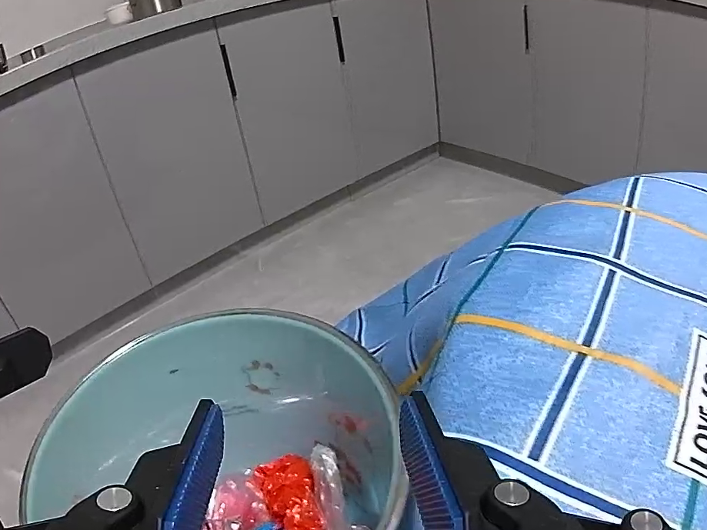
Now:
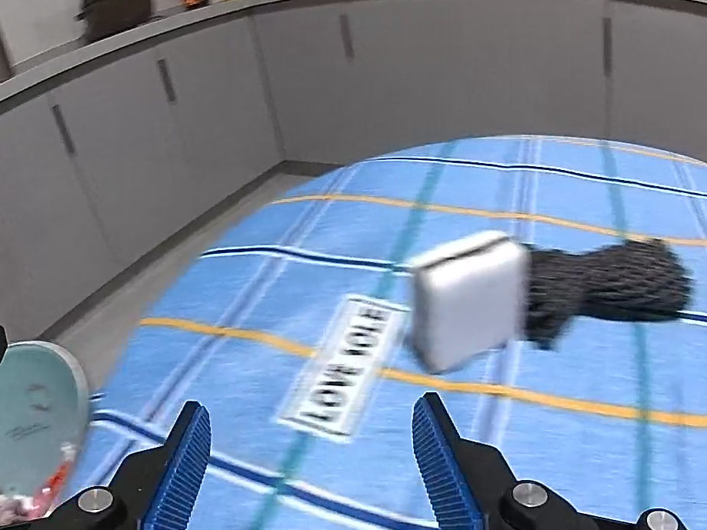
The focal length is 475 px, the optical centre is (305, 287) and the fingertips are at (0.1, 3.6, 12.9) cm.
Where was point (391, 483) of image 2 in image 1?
out of view
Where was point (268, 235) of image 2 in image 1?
[586, 239]
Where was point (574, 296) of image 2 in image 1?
out of view
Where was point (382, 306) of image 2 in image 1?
out of view
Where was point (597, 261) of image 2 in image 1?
out of view
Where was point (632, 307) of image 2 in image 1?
out of view
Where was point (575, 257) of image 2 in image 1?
out of view
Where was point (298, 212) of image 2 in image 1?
[612, 221]
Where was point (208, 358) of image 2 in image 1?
[579, 382]
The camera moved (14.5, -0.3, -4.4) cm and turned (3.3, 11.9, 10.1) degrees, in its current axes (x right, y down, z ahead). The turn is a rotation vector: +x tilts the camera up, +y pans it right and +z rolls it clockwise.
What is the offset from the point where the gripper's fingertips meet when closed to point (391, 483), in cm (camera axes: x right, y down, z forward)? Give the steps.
In image 1: out of view, so can't triangulate
Estimated depth ≈ 18.3 cm
Right of the camera ≈ 3.6 cm
Down from the camera ≈ 8.1 cm
From the fingertips = (right, down, depth) - fingertips = (3.6, 8.1, 18.3) - (0.1, 3.6, 12.9) = (3.5, 4.5, 5.4) cm
Would closing now pinch that exact spot? no
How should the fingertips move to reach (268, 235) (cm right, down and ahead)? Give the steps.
In image 1: (586, 239)
Lens distortion: too large to triangulate
Estimated depth ≈ 34.8 cm
Right of the camera = (x - centre x) * depth / focal length = (268 - 305) * 34.8 / 475 = -2.7 cm
Down from the camera = (y - centre y) * depth / focal length = (235 - 287) * 34.8 / 475 = -3.8 cm
From the fingertips = (right, down, depth) - fingertips = (-2.7, -3.8, 34.8) - (0.1, 3.6, 12.9) = (-2.8, -7.4, 21.9) cm
Would closing now pinch that exact spot? no
